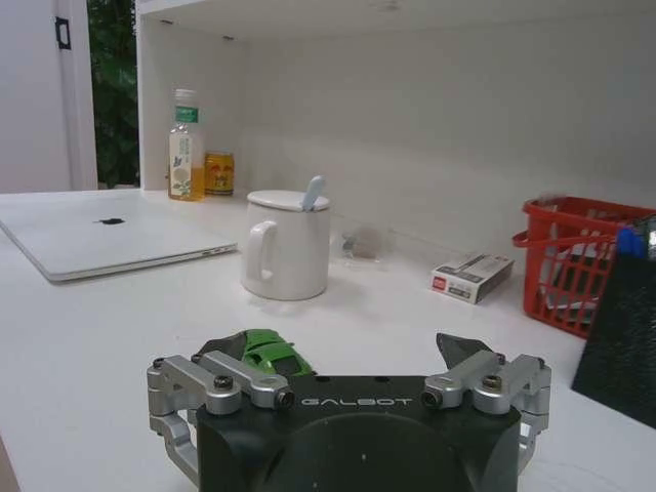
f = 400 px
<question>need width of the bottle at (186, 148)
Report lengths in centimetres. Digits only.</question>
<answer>6.2</answer>
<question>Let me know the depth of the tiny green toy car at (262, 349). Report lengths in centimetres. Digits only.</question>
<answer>26.7</answer>
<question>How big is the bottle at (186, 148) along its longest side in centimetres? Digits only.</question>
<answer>20.3</answer>
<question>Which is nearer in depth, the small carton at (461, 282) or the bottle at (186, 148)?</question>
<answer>small carton</answer>
